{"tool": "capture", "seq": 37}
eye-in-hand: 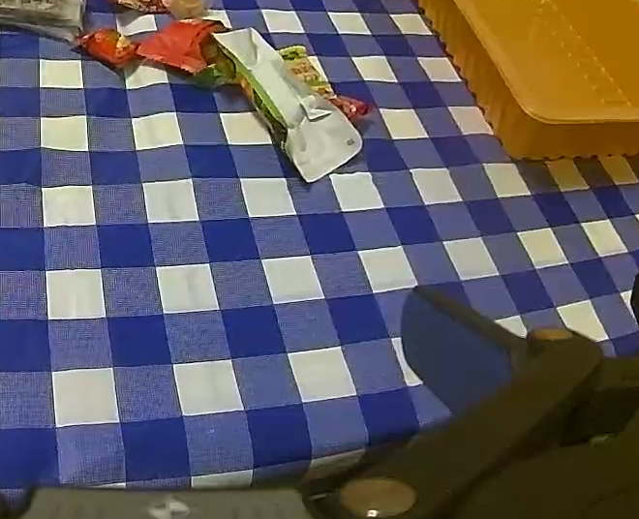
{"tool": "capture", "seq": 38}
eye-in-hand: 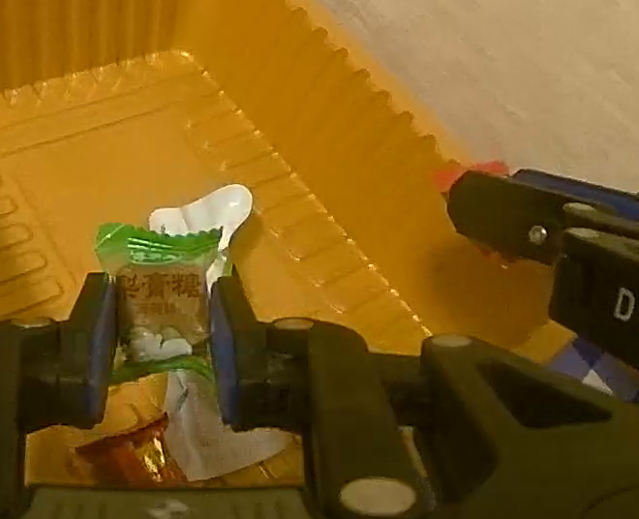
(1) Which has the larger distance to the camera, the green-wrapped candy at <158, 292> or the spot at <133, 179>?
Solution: spot at <133, 179>
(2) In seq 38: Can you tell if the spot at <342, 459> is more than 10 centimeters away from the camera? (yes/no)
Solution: no
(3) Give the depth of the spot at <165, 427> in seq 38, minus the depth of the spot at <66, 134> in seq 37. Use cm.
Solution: -15.9
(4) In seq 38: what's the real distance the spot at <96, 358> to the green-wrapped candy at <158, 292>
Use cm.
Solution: 4.2
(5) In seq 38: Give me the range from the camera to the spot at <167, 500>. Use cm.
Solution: 6.5
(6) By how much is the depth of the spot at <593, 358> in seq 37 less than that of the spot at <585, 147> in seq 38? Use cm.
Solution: 23.0
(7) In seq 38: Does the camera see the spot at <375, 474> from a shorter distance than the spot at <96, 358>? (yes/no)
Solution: yes
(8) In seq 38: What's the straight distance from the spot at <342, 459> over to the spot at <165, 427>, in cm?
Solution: 17.5
